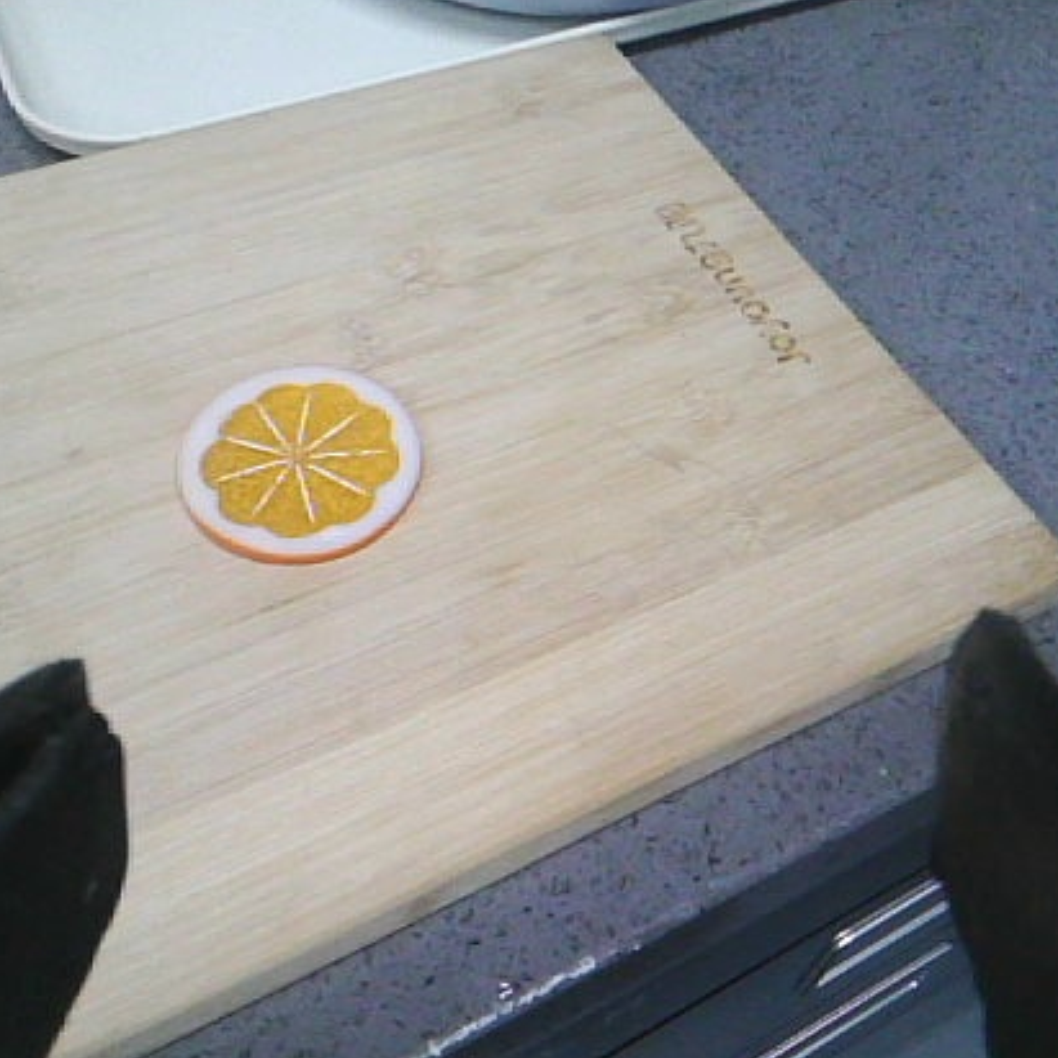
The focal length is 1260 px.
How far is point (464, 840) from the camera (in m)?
0.256
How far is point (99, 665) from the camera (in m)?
0.271
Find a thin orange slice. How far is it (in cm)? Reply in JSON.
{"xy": [299, 464], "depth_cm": 30.3}
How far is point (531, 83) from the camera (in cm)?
40.4
